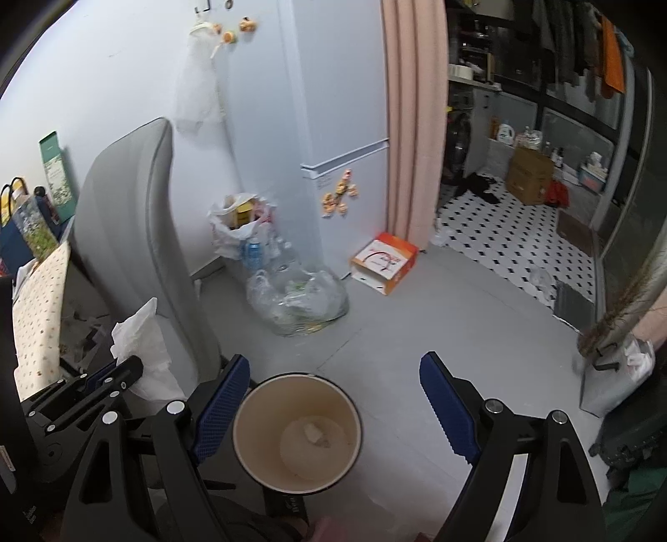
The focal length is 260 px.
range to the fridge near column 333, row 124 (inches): 27.6
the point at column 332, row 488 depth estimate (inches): 24.3
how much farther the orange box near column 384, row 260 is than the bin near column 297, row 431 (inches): 20.6
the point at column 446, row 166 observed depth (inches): 54.5
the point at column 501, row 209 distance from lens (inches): 63.1
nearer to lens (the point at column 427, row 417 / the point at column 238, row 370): point at column 238, row 370
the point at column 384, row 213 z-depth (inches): 47.3
